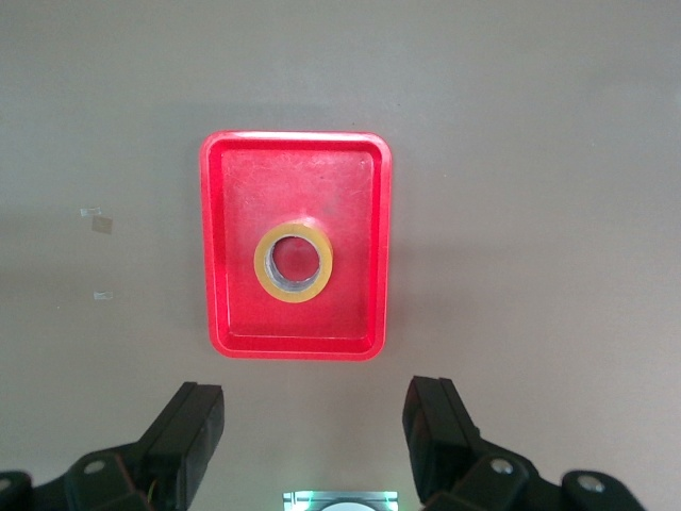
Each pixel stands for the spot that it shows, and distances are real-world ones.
The distance from the spot at pixel [201, 432] to the spot at pixel [205, 347] is 51.8 centimeters.
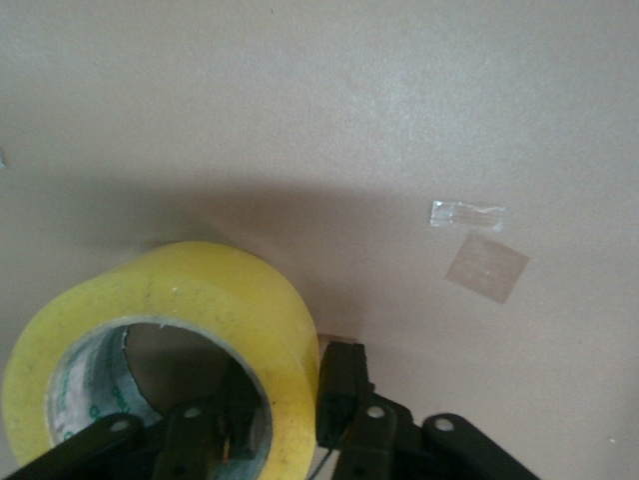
The distance from the spot at pixel [96, 84] to the spot at pixel [108, 96] is 0.6 centimeters.
